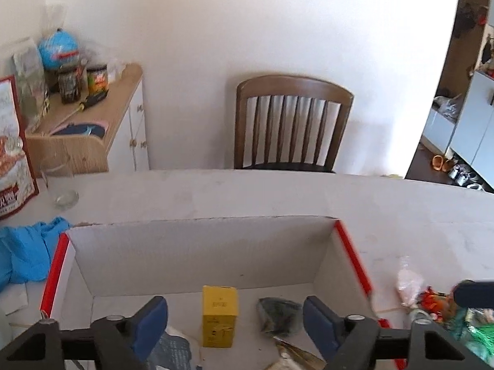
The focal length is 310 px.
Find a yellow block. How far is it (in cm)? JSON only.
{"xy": [219, 300], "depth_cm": 26.7}
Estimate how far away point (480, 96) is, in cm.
176.2
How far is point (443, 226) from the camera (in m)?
0.489
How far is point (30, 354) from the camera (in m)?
0.072
